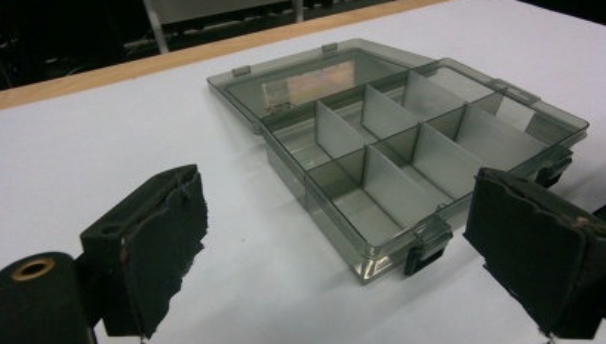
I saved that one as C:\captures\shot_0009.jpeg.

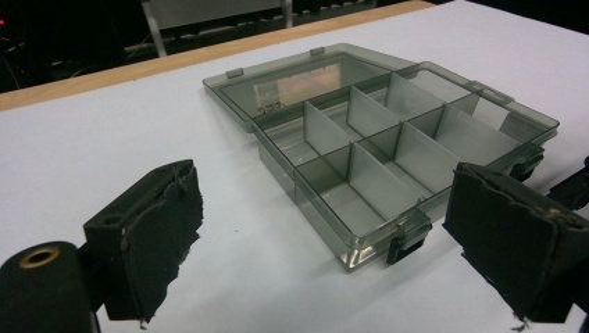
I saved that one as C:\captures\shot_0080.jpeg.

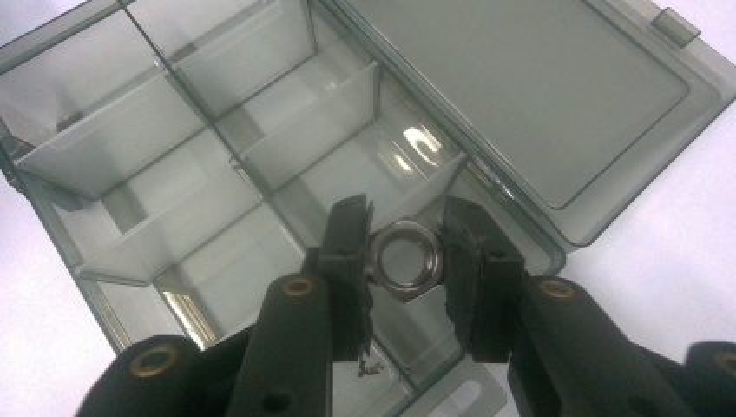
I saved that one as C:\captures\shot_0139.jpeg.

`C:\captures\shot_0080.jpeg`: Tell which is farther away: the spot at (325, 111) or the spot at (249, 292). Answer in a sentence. Of the two, the spot at (325, 111) and the spot at (249, 292), the farther is the spot at (325, 111).
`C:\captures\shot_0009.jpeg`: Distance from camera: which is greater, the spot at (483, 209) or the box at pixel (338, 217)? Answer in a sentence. Comparing the spot at (483, 209) with the box at pixel (338, 217), the object at greater depth is the box at pixel (338, 217).
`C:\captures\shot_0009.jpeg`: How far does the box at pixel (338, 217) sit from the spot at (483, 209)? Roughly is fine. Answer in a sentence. distance from the spot at (483, 209) to the box at pixel (338, 217) is roughly 91 millimeters
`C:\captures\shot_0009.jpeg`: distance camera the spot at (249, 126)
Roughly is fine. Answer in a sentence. The camera sees the spot at (249, 126) at a depth of 288 millimeters.
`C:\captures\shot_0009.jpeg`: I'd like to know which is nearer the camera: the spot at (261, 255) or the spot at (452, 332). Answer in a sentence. The nearer to the camera, of the spot at (261, 255) and the spot at (452, 332), is the spot at (452, 332).
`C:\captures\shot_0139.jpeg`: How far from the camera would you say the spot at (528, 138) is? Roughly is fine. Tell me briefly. The spot at (528, 138) is at a depth of 175 millimeters.
